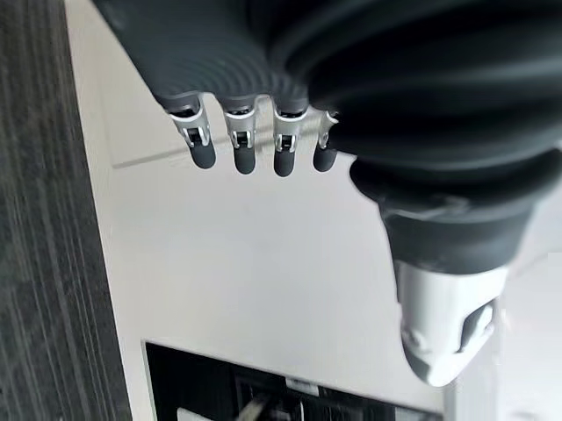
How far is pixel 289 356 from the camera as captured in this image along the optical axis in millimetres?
453

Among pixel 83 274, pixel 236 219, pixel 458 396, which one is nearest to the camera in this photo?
pixel 458 396

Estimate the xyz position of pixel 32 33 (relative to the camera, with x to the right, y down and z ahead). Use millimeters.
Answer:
(-532, -401, 557)

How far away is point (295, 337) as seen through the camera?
0.441m

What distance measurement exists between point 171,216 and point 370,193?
0.540 m

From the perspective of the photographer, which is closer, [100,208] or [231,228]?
[231,228]

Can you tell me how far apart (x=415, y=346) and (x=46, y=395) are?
79.4 cm

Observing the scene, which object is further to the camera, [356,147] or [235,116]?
[235,116]

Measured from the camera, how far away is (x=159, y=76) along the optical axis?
0.244 ft

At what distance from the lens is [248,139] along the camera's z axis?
0.162 meters

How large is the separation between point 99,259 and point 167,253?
0.234m

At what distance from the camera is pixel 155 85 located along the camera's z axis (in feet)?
0.263

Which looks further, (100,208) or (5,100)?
(100,208)

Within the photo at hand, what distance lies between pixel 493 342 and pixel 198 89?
1.191 ft

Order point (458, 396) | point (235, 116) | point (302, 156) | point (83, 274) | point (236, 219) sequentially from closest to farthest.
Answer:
point (235, 116) → point (458, 396) → point (302, 156) → point (236, 219) → point (83, 274)

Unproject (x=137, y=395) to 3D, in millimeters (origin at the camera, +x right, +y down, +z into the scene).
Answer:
(-384, 429, 700)

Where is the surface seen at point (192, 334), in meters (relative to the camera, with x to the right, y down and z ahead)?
(-0.195, 0.221, 0.562)

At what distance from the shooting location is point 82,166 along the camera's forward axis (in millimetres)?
640

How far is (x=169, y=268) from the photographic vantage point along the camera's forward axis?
568 mm

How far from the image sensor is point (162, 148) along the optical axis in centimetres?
52.6

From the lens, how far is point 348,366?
404mm

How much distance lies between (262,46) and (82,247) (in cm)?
74.7
